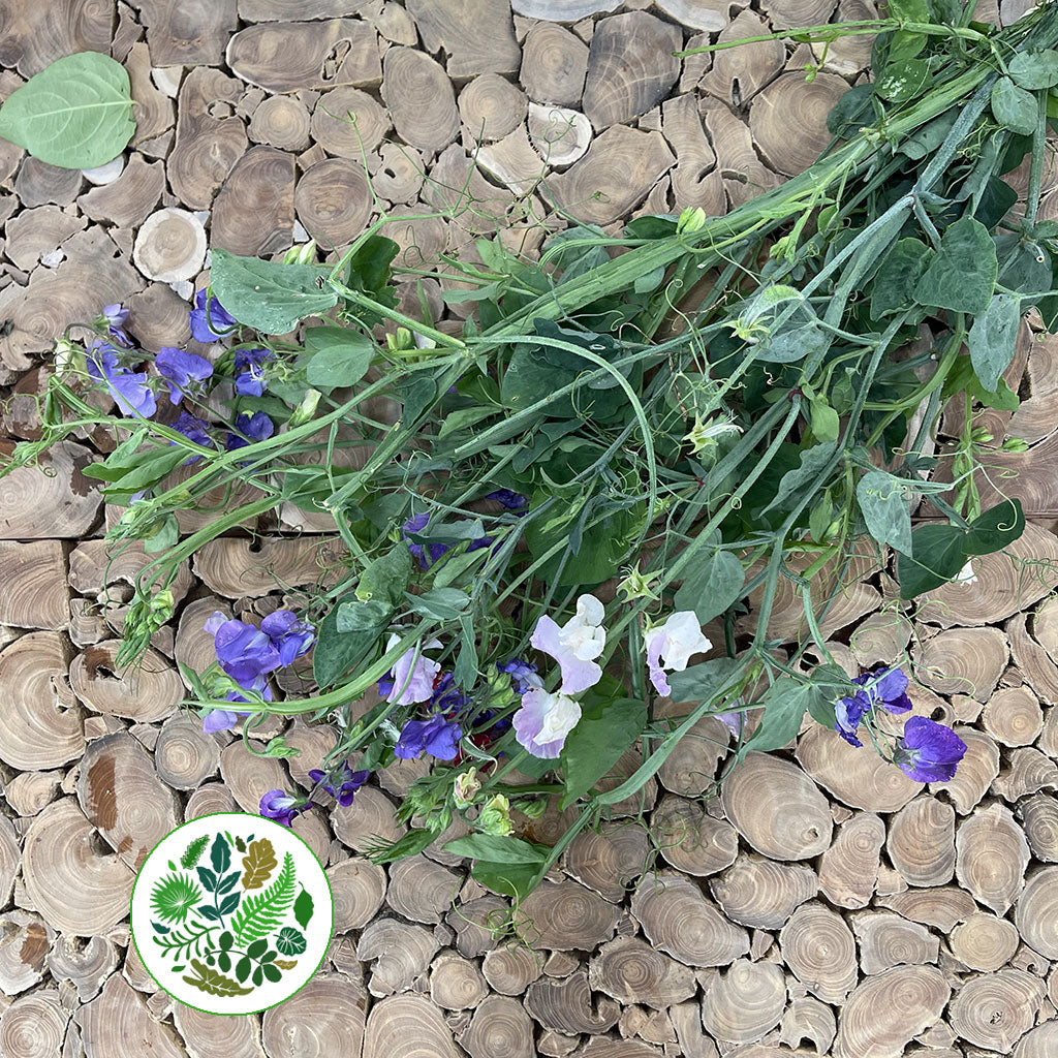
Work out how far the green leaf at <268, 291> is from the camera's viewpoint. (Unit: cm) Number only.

47.2

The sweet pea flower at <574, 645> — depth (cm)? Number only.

50.9

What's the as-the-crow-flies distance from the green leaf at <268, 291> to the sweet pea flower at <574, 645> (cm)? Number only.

17.5

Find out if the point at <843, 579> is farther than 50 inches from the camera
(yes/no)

No.

